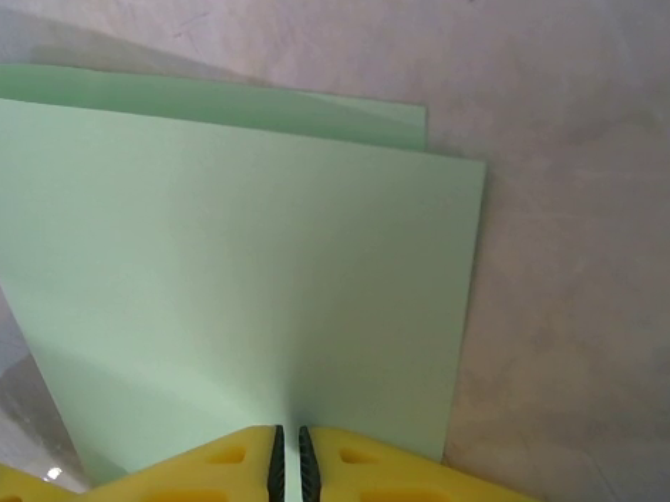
the paper at column 235, row 256 observed depth	79 mm
measured depth of the table at column 605, row 114	49 mm
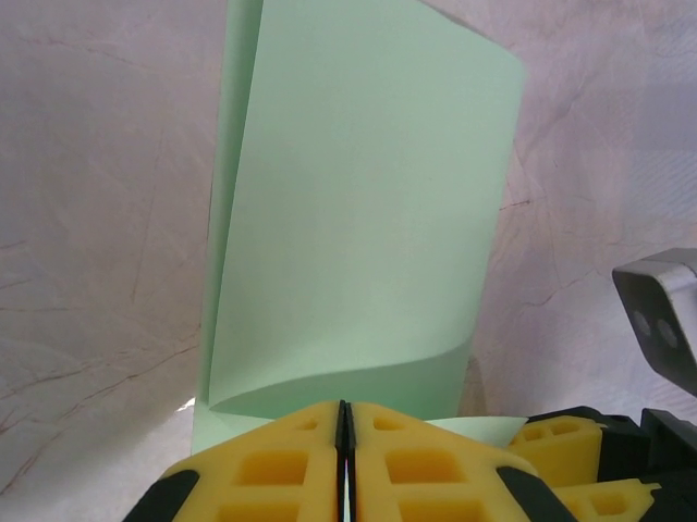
the paper at column 359, row 218 observed depth	118 mm
measured depth of the surface at column 625, row 395	301 mm
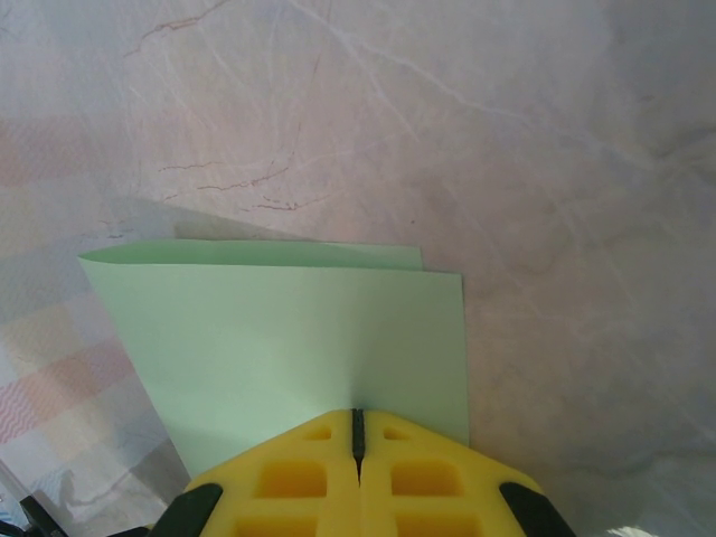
the paper at column 292, row 337 observed depth	93 mm
measured depth of the surface at column 134, row 254	114 mm
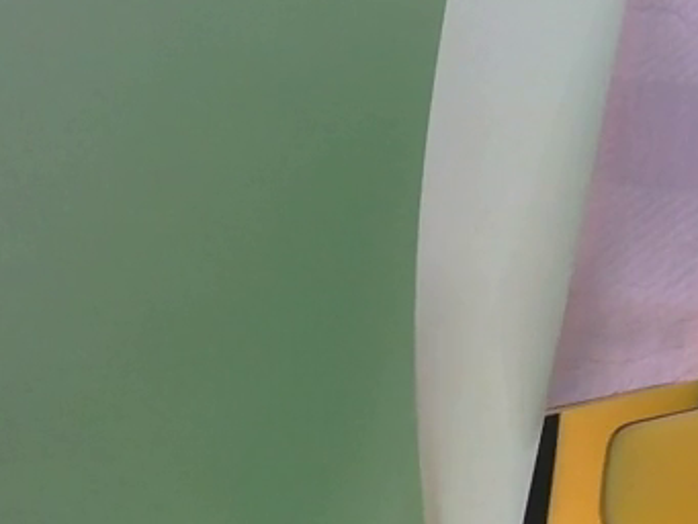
the surface at column 252, row 84 observed depth	117 mm
measured depth of the paper plane at column 177, row 217	110 mm
